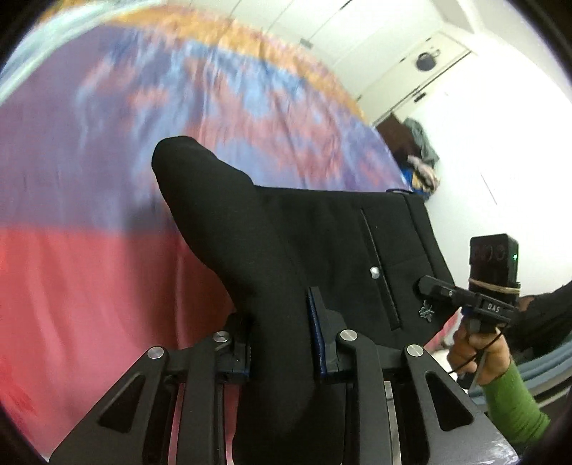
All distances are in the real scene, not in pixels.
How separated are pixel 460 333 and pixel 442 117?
2.528 m

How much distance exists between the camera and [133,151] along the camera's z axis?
0.223m

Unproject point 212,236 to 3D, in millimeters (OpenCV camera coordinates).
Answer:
(-32, 0, 98)

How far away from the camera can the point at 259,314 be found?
0.086 meters

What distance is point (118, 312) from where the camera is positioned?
5.87 inches

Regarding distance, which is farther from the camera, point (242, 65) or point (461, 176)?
point (461, 176)

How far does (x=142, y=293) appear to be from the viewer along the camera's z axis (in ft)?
0.563

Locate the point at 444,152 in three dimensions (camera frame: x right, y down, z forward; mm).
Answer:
(1641, -849, 1675)

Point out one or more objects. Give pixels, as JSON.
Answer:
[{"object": "black pants", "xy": [307, 251]}]

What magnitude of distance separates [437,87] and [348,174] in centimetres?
258.0

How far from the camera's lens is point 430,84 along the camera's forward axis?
173.1cm

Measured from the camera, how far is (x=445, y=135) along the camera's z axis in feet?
5.446

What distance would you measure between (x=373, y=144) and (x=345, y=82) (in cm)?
233.8

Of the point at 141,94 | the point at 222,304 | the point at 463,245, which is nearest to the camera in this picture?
the point at 222,304

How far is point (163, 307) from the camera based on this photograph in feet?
0.584

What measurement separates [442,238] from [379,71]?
2.309m

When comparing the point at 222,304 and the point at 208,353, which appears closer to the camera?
the point at 208,353

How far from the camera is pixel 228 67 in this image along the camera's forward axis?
440 mm
